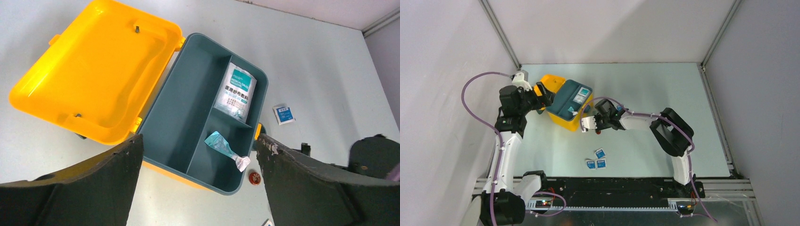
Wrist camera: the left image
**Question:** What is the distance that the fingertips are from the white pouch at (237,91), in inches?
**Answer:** Approx. 8.1 inches.

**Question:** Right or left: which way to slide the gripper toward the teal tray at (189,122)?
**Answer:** Left.

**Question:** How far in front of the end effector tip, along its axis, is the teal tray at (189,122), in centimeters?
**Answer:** Approx. 10.1 centimeters.

